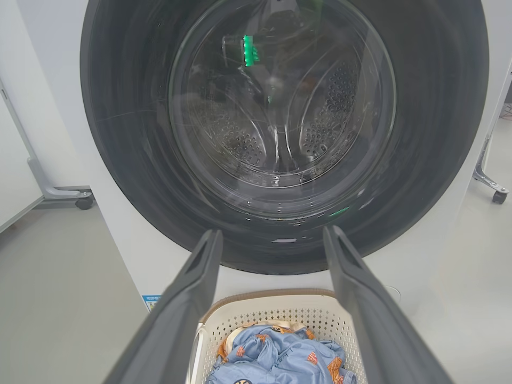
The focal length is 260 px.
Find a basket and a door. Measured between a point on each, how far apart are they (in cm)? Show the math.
Basket: pixel (272, 310), depth ≈ 53.2 cm
Door: pixel (432, 134), depth ≈ 33.2 cm
Gap in the image plane ≈ 36.7 cm
Depth gap = 53.2 - 33.2 = 20.0 cm
Total distance = √(gap in the image plane² + depth gap²) = √(36.7² + 20.0²) = 41.8 cm
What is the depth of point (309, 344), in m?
0.48
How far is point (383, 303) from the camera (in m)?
0.07
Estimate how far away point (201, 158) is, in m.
0.41
